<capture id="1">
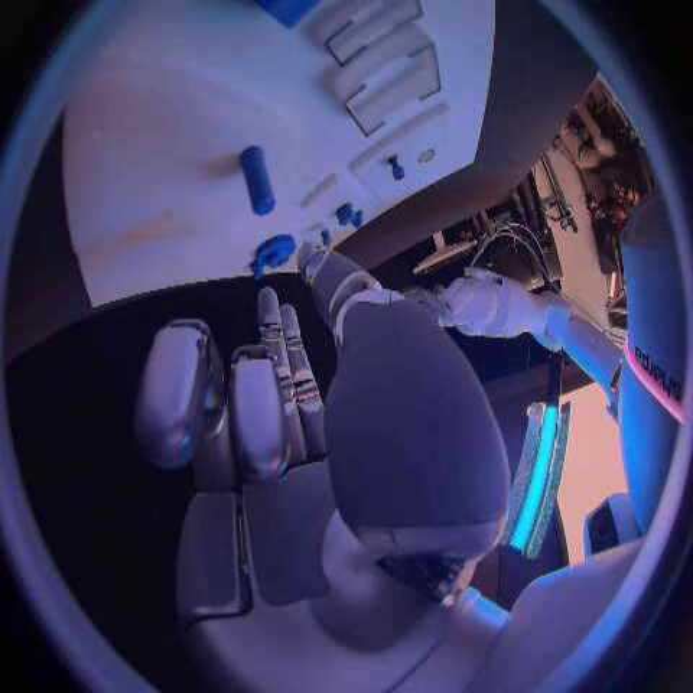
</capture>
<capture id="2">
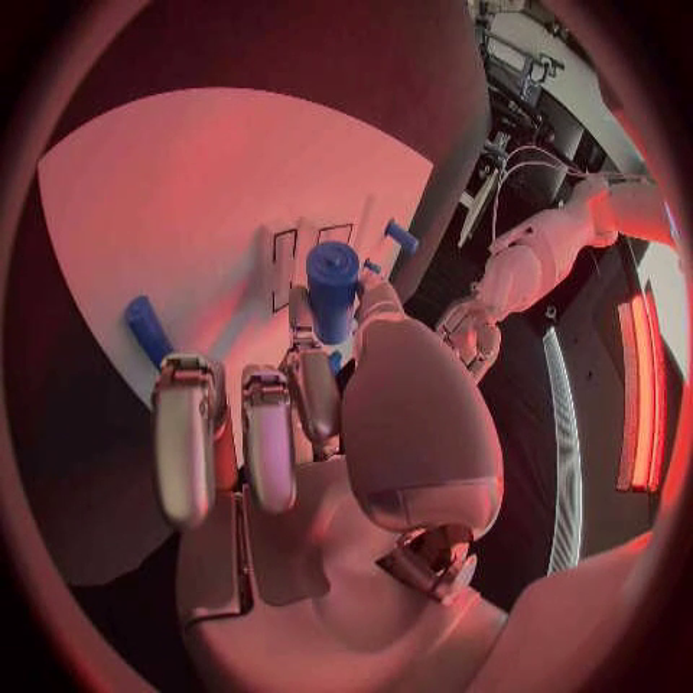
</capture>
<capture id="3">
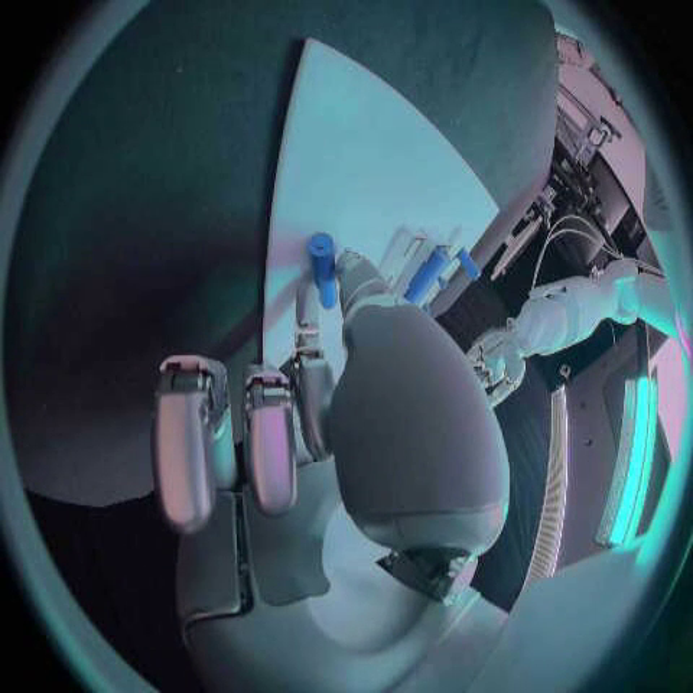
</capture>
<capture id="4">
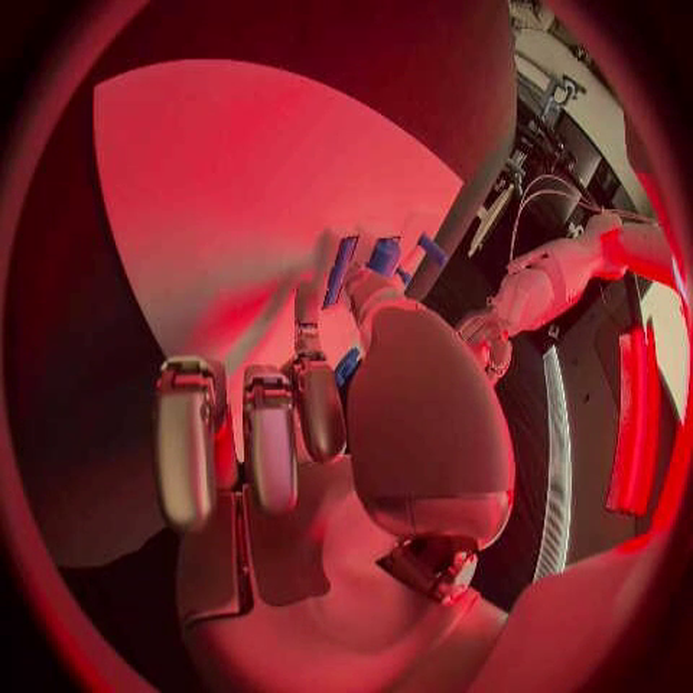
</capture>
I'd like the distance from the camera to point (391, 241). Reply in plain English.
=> Looks like 5.8 inches.
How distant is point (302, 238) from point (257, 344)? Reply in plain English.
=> approx 2.8 inches
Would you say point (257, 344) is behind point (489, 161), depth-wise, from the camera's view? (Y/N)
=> N
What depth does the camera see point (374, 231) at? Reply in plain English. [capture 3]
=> The camera is 5.1 inches from point (374, 231).
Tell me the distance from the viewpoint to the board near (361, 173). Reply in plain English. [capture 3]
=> It's roughly 3.4 inches from the lens.
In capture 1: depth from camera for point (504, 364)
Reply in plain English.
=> The depth is 72.8 inches.
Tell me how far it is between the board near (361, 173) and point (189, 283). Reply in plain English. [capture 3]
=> Around 3.9 inches, point to point.
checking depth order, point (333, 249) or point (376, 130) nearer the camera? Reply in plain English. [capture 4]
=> Pretty sure it's point (376, 130).
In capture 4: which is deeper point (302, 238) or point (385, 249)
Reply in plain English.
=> Point (385, 249) is more distant.
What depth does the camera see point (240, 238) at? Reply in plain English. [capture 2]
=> 4.0 inches from the camera.
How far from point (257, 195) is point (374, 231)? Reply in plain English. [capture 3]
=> Just about 3.4 inches.
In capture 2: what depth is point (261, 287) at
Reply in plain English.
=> Somewhere near 5.4 inches.
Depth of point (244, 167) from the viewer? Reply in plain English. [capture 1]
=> I'd say 3.9 inches.
